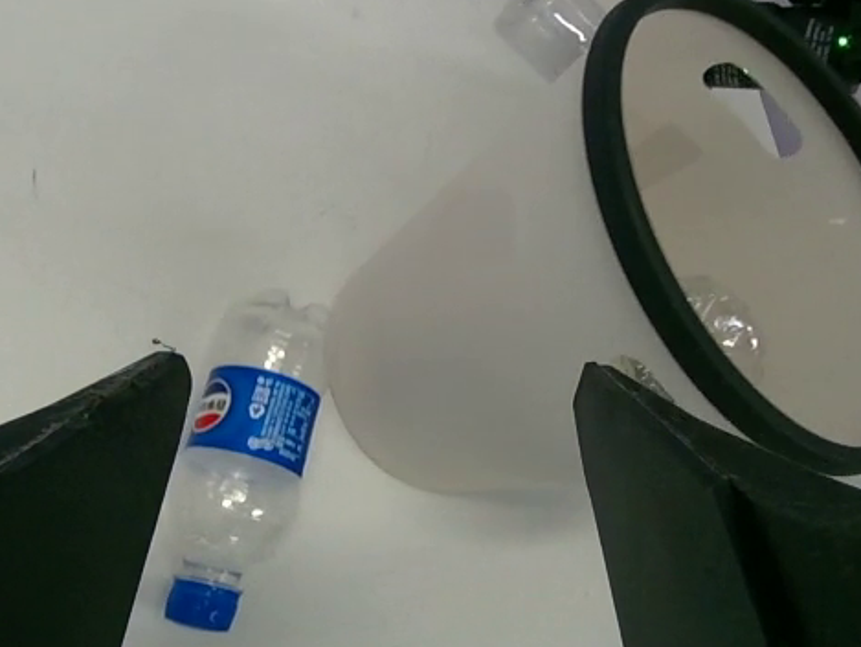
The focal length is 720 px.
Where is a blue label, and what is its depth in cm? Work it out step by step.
Pixel: (254, 412)
Endpoints: (200, 400), (310, 430)
Size in pixels = √((310 - 200)² + (430 - 400)²) = 114 px
Actual size ≈ 5.3 cm
Distance = focal length · actual size / size in pixels = 720 · 5.3 / 114 = 33.5 cm
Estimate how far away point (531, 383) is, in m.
0.272
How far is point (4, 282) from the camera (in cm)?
34.3
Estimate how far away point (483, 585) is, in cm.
42.4
